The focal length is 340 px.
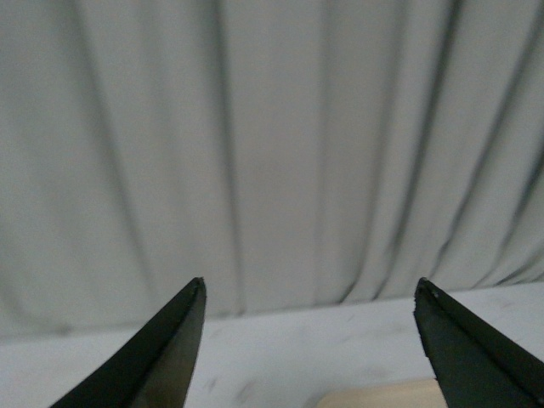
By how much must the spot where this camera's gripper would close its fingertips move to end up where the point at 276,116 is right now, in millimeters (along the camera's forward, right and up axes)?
(228, -4, 111)

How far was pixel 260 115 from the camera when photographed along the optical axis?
325 mm

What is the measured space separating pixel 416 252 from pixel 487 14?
288 millimetres

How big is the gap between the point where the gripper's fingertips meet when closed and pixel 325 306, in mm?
463

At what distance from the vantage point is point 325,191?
15.83 inches

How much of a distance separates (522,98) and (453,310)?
0.38 m

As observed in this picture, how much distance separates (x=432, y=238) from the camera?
0.46m

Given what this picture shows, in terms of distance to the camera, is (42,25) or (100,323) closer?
(42,25)

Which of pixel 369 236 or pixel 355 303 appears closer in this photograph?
pixel 369 236

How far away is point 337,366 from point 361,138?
0.983 ft

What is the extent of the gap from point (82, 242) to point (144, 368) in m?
0.38

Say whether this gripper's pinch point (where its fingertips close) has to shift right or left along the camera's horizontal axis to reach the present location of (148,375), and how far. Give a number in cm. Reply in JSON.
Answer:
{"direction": "left", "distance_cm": 3.2}

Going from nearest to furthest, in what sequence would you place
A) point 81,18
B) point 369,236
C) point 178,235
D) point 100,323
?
point 81,18 < point 178,235 < point 369,236 < point 100,323

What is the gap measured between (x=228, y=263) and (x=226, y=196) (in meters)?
0.10

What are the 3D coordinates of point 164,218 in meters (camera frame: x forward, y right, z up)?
(0.380, -0.120, -0.010)

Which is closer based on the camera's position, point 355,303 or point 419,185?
point 419,185

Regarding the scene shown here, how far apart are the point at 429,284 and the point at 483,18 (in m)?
0.32

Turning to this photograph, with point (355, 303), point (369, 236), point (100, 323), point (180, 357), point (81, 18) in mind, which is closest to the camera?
point (180, 357)

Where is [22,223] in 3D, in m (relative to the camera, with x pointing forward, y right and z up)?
(0.363, -0.269, -0.016)

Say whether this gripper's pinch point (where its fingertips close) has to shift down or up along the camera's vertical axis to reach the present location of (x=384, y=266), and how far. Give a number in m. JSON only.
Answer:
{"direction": "down", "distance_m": 0.062}

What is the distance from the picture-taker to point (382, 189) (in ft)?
1.33

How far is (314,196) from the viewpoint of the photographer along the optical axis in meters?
0.39

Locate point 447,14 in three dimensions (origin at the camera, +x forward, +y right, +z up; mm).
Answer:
(306, 160, 178)

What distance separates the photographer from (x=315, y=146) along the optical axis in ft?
1.17

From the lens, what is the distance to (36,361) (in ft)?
1.52

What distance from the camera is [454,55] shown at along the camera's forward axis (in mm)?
324

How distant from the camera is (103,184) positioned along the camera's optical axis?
35.7 centimetres
